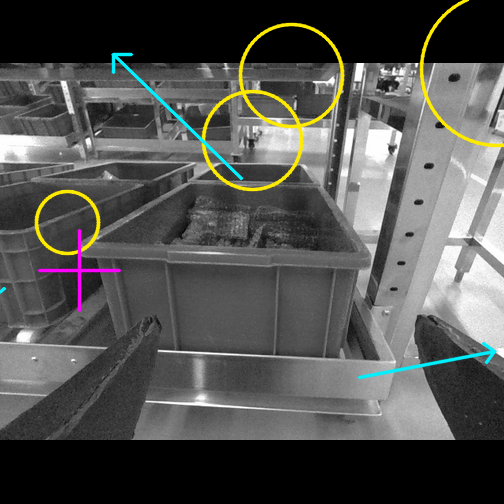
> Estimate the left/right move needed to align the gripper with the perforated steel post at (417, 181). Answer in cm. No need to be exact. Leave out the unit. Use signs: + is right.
20
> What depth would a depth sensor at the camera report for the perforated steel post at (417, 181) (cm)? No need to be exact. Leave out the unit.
42
